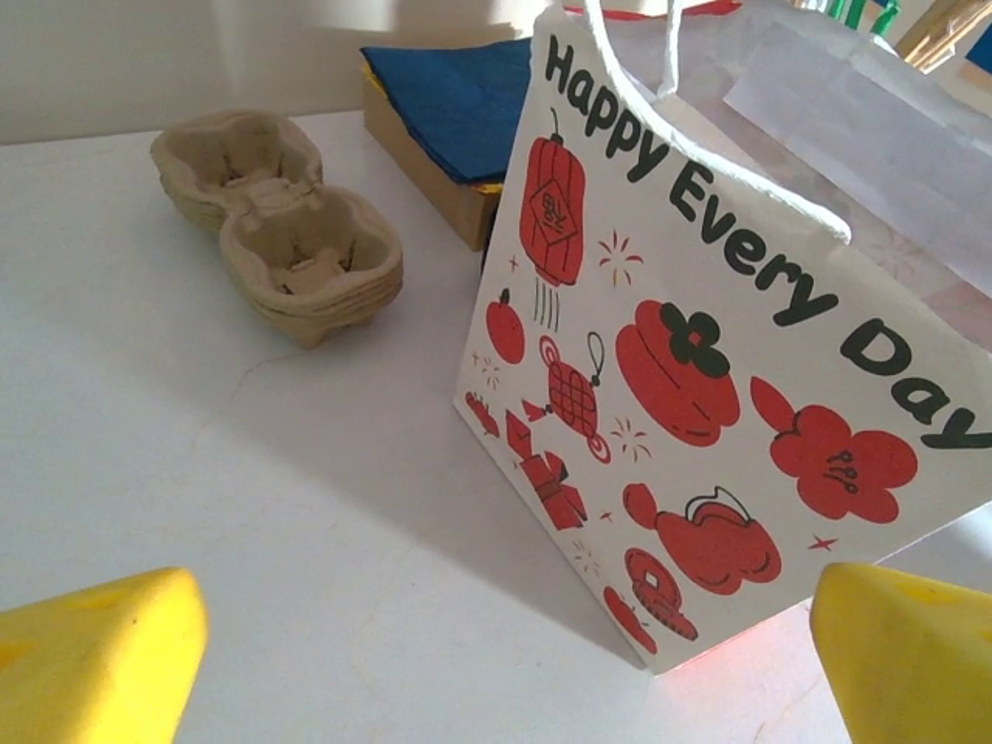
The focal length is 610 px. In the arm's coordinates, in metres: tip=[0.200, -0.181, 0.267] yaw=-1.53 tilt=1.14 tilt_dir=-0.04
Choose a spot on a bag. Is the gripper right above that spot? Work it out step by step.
Bag: pixel (721, 406)
Spot straight below the gripper: below the picture
Error right in the picture ≈ 0.089 m
Error up in the picture ≈ 0.093 m
Picture right, in the arm's axes = (cos(yaw), sin(yaw)) = (cos(-1.53), sin(-1.53)) = (0.041, -0.999)
Picture up, in the arm's axes = (-sin(yaw), cos(yaw)) = (0.999, 0.041)
Move = error right × picture right + error up × picture up = 0.089 × (0.041, -0.999) + 0.093 × (0.999, 0.041) = (0.097, -0.085) m
New position = tip + move = (0.200, -0.181) + (0.097, -0.085) = (0.297, -0.266) m
Distance to move = √(0.097² + (-0.085)²) = 0.129 m
Lined up (within 0.02 m)? 0.129 ≥ 0.02, so no
